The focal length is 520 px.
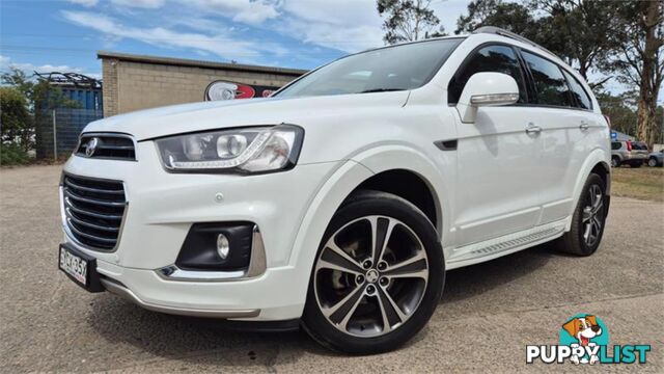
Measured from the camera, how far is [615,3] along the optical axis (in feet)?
88.1

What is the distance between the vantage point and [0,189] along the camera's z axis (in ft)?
31.0

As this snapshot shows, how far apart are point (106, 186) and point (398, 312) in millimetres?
1538

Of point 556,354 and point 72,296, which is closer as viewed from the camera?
point 556,354

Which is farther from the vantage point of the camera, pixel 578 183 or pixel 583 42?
pixel 583 42

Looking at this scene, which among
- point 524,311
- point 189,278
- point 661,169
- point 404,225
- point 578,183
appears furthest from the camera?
point 661,169

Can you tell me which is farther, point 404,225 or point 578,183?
point 578,183

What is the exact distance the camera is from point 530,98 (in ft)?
12.6

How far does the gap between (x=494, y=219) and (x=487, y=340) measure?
0.82 meters

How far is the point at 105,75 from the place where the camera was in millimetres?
16531

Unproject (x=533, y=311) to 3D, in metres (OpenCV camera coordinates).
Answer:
(1.29, 0.79, 3.29)

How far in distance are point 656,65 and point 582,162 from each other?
3508cm

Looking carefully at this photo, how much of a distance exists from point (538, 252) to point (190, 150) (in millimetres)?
3782

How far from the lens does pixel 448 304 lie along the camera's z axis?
132 inches

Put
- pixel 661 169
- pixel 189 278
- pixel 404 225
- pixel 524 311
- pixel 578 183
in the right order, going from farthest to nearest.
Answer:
pixel 661 169, pixel 578 183, pixel 524 311, pixel 404 225, pixel 189 278

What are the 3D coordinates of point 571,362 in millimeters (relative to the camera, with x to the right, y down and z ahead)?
(1218, 890, 2623)

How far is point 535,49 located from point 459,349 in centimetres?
277

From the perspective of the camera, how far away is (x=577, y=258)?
4715mm

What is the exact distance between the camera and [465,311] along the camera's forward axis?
325cm

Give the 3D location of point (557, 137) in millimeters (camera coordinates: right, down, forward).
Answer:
(1728, -377, 3943)

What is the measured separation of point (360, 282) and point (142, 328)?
1307 millimetres

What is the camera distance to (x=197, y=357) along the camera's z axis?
2.55 m

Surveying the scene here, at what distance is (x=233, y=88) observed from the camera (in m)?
18.1
